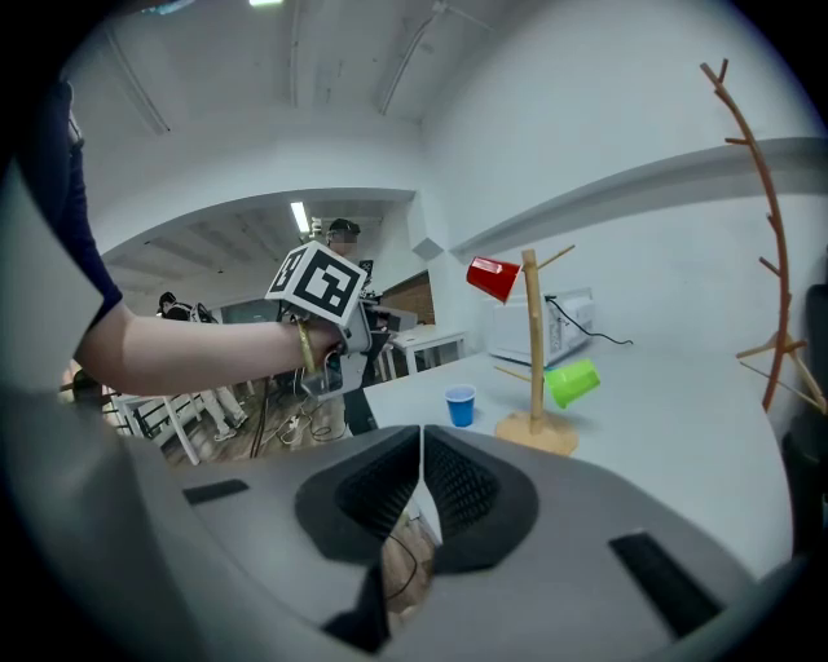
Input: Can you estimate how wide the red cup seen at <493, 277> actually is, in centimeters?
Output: approx. 5.0 cm
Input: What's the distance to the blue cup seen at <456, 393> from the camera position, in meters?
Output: approx. 0.434 m
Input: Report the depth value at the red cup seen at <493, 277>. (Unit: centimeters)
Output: approx. 28.3 cm
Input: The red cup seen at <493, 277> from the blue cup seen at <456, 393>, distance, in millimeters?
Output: approx. 277 mm
